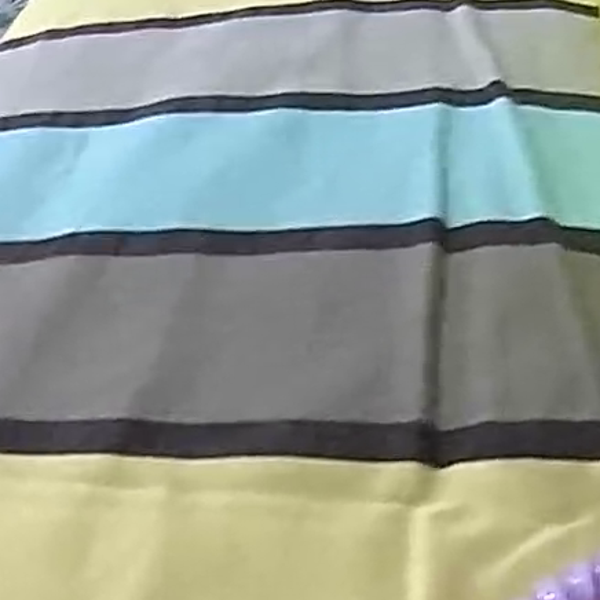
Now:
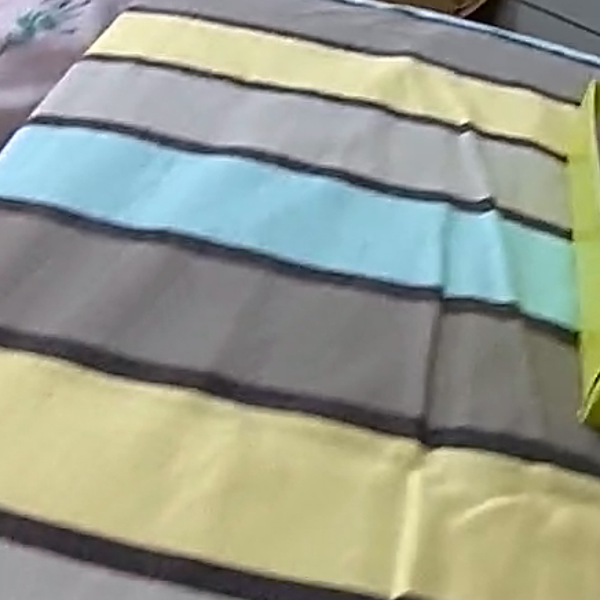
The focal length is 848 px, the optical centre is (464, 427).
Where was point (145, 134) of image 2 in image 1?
[55, 118]
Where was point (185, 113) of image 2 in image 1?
[103, 79]
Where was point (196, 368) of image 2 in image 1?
[113, 416]
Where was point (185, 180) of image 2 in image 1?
[100, 162]
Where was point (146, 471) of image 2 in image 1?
[56, 583]
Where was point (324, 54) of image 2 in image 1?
out of view
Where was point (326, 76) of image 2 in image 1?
out of view
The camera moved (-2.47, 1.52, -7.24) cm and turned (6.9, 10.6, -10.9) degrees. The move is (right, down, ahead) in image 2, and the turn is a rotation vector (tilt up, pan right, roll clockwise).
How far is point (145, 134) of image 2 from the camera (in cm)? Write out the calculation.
Match in image 1: (55, 118)
Lens distortion: too large to triangulate
Depth by eye ≈ 26.6 cm
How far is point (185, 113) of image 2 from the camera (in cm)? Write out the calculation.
Match in image 1: (103, 79)
Lens distortion: too large to triangulate
Depth by eye ≈ 28.0 cm
